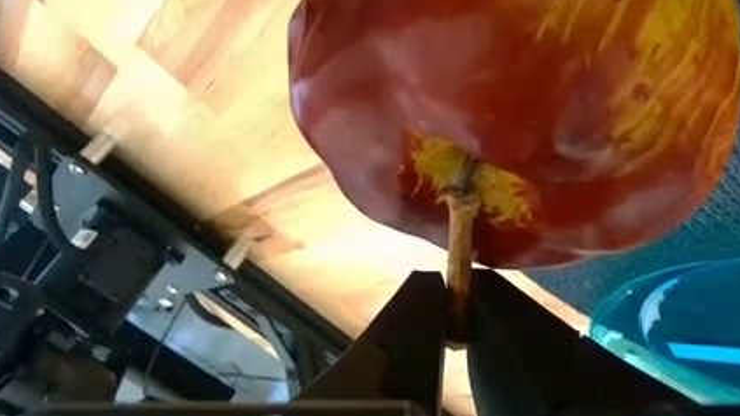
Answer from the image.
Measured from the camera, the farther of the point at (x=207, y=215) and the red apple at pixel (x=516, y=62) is the point at (x=207, y=215).
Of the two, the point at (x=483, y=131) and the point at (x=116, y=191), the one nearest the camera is the point at (x=483, y=131).
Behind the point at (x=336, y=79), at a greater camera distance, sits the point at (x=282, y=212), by 23.6 centimetres.
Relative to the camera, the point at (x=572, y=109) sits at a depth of 7.7 centimetres.
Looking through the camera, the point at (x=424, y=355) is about 6.9 centimetres away.
